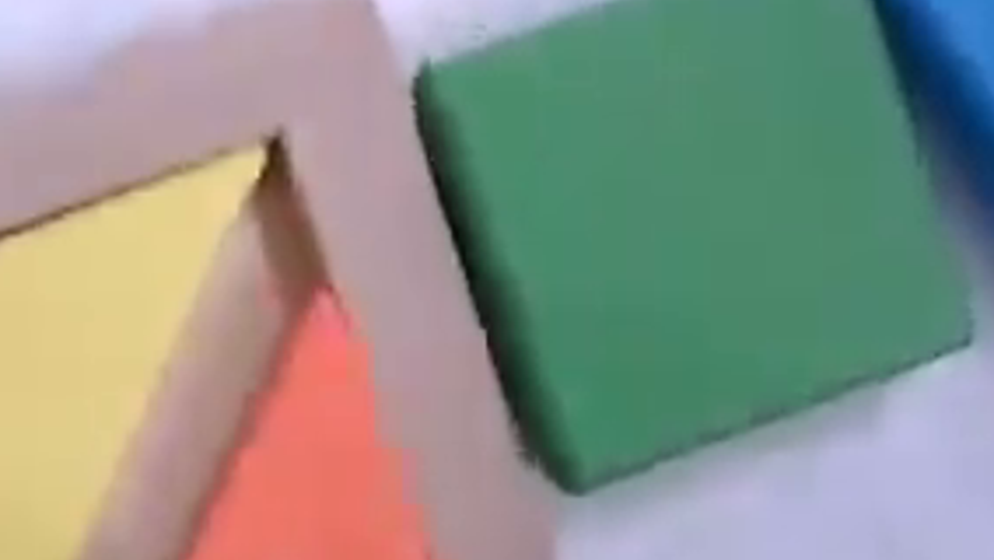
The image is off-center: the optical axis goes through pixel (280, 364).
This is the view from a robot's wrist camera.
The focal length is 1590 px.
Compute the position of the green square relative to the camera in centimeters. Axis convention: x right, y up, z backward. (3.2, 0.9, -11.9)
